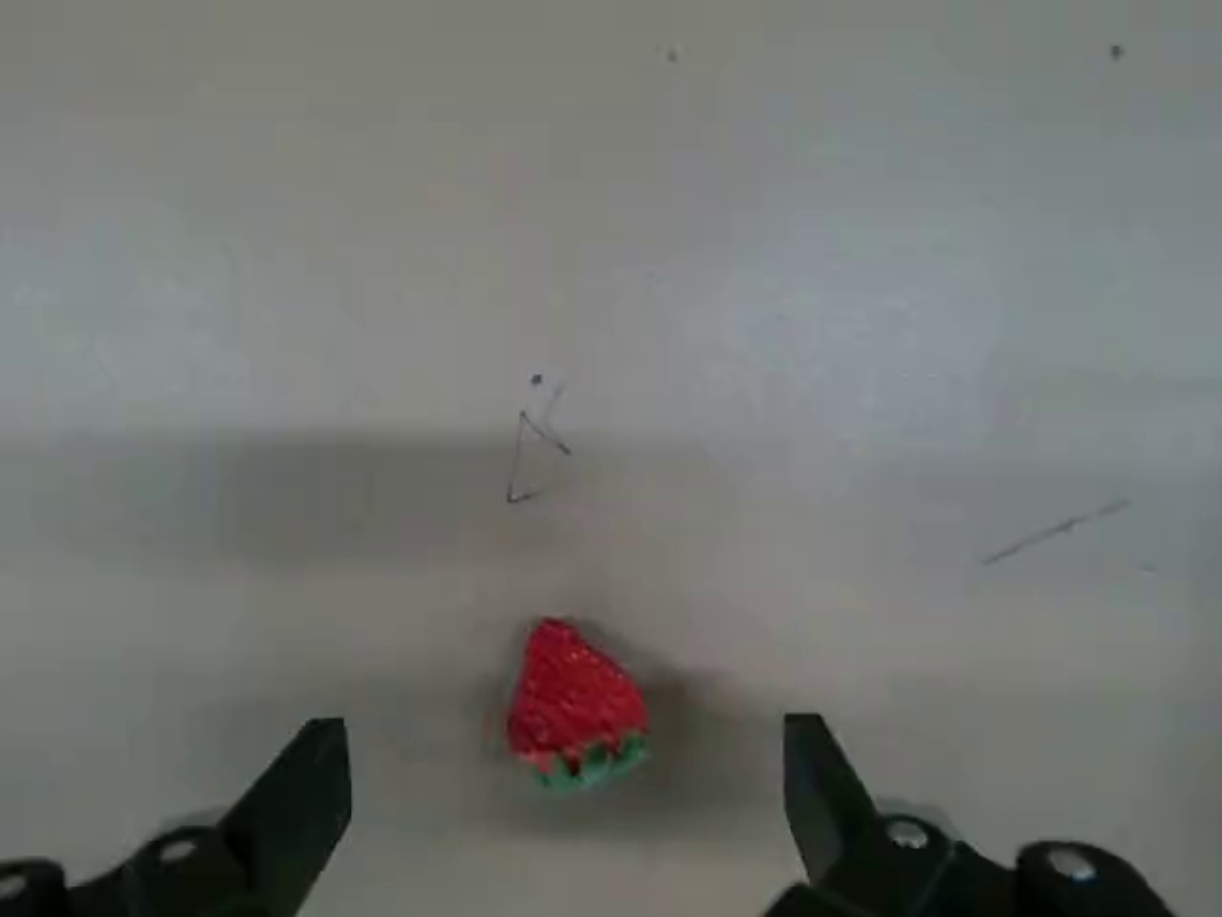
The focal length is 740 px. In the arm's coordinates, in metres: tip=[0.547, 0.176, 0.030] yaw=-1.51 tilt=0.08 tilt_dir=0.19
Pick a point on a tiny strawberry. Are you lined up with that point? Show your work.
Tiny strawberry: pixel (573, 705)
Spot straight below the gripper: (574, 713)
Error right in the image ≈ 0.000 m
Error up in the image ≈ 0.001 m
Image right, in the arm's axes = (cos(yaw), sin(yaw)) = (cos(-1.51), sin(-1.51)) = (0.061, -0.998)
Image up, in the arm's axes = (-sin(yaw), cos(yaw)) = (0.998, 0.061)
Move = error right × image right + error up × image up = 0.000 × (0.061, -0.998) + 0.001 × (0.998, 0.061) = (0.001, 0.000) m
Goal = tip + move = (0.547, 0.176) + (0.001, 0.000) = (0.548, 0.176) m
Distance to move = √(0.001² + 0.000²) = 0.001 m
Lined up (within 0.02 m)? 0.001 < 0.02, so yes
